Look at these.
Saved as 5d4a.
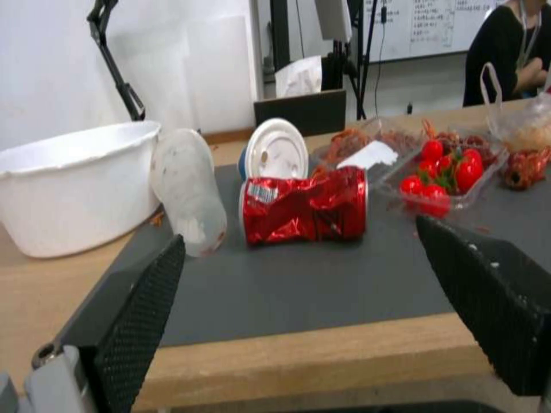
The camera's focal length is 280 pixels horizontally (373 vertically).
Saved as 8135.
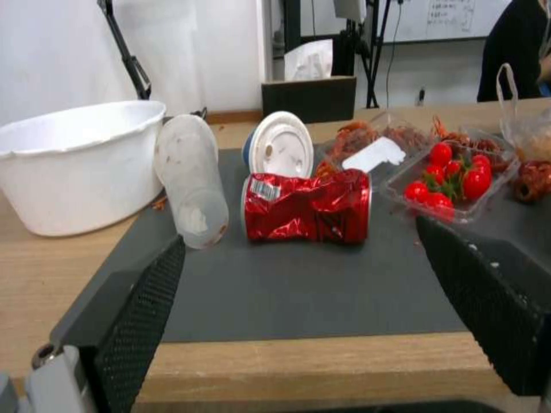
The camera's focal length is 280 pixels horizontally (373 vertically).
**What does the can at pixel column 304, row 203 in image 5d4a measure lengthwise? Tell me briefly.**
It's about 12.4 cm long.

